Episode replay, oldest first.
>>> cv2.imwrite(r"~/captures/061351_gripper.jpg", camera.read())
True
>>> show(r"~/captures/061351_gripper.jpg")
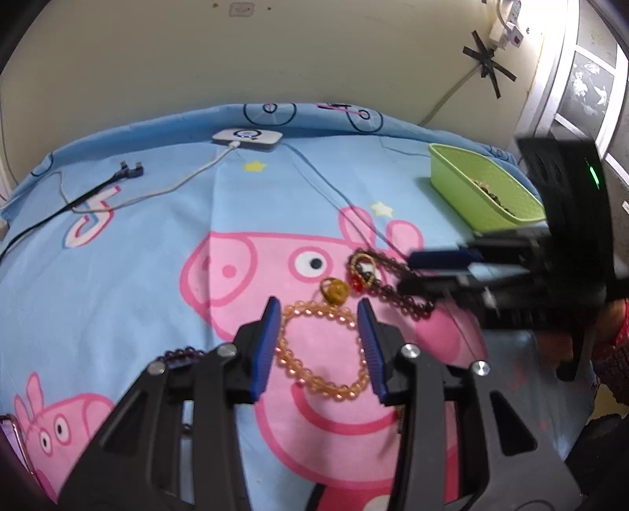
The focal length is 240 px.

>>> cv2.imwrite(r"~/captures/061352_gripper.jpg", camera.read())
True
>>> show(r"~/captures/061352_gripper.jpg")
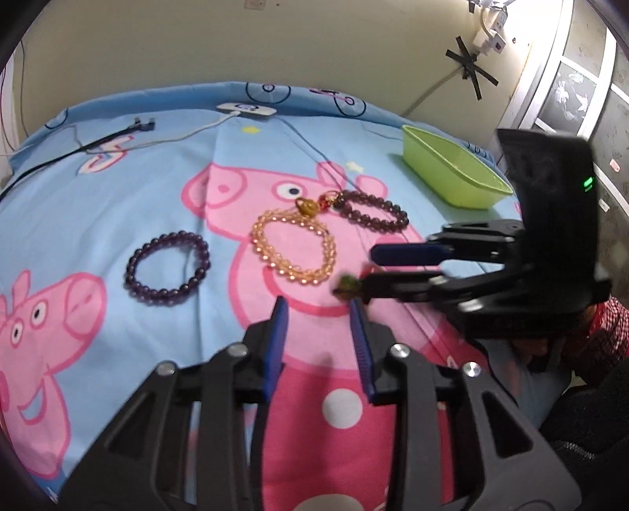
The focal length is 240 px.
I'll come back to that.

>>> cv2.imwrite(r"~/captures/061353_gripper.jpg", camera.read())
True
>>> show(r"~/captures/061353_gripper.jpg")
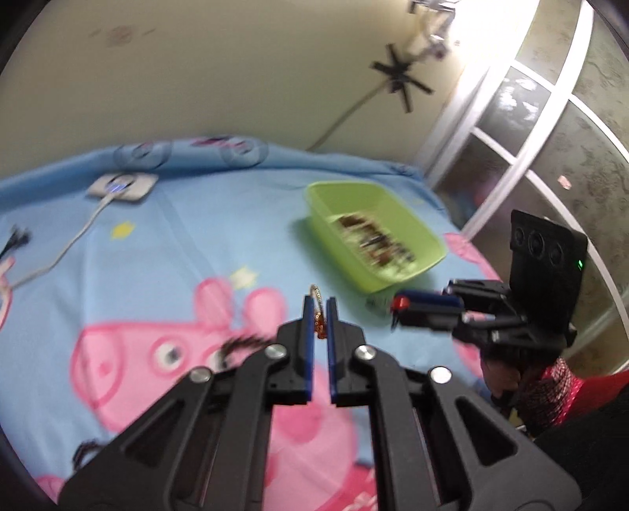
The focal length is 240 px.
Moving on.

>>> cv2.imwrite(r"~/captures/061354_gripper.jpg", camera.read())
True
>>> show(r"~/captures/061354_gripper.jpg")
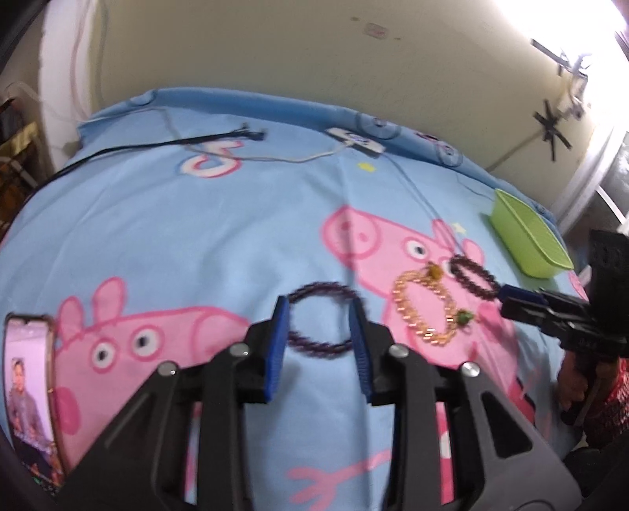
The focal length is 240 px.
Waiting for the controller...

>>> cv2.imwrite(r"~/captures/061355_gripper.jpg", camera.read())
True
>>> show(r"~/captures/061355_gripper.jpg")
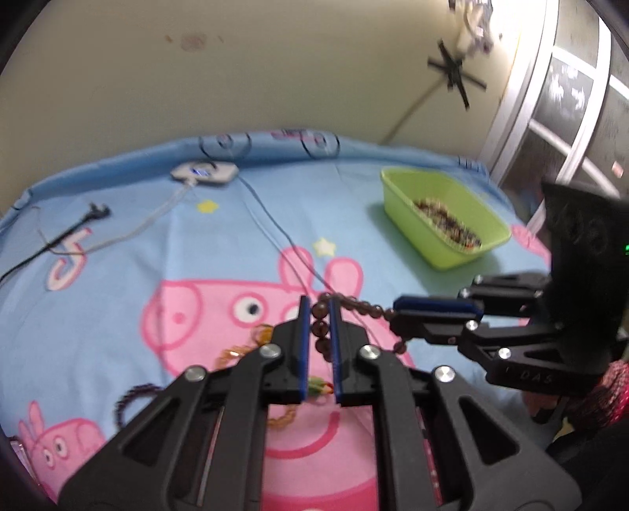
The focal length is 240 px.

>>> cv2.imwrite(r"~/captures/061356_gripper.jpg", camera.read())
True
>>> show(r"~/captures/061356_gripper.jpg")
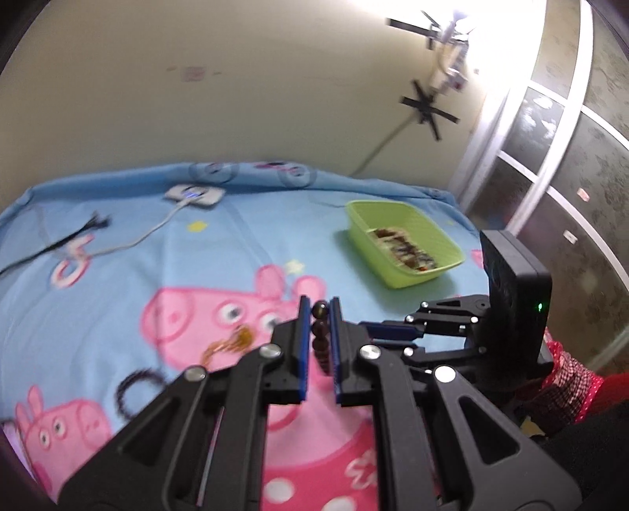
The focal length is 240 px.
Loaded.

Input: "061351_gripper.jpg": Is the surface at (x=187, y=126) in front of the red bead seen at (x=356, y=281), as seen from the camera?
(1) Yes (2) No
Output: 2
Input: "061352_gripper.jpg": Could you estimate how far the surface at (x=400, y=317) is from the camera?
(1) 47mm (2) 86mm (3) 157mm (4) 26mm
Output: 3
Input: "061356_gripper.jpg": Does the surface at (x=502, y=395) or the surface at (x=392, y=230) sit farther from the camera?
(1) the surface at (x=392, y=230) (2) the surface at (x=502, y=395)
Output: 1
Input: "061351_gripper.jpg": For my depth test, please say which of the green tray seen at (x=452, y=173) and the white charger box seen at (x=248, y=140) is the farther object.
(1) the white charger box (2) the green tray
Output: 1
